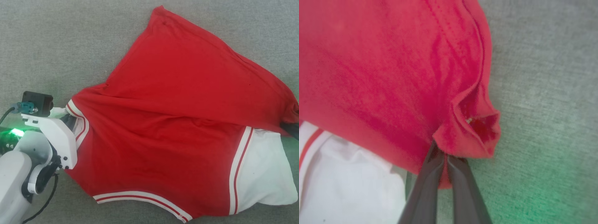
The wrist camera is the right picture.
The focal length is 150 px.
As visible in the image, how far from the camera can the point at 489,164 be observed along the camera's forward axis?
0.092 m

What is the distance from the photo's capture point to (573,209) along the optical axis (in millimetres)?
85

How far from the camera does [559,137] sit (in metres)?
0.085

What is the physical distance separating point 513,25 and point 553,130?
0.063 m

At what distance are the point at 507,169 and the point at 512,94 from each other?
1.70 inches

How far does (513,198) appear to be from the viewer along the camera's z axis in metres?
0.091

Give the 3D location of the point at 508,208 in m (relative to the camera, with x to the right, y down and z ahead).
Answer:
(0.035, 0.057, 0.091)

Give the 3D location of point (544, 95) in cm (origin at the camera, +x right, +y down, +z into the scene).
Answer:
(5.3, -0.9, 8.5)

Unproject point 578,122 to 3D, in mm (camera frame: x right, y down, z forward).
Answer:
(70, 6, 83)

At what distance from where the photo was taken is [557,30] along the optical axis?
0.276 feet

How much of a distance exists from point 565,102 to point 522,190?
0.179 feet

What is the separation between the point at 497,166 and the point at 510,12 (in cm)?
8.9

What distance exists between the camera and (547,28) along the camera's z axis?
0.278 feet

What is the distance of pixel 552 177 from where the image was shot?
0.087m

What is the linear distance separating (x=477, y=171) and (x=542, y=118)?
47mm

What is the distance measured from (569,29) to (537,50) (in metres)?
0.020

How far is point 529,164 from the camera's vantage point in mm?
89

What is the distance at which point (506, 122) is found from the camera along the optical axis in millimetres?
89
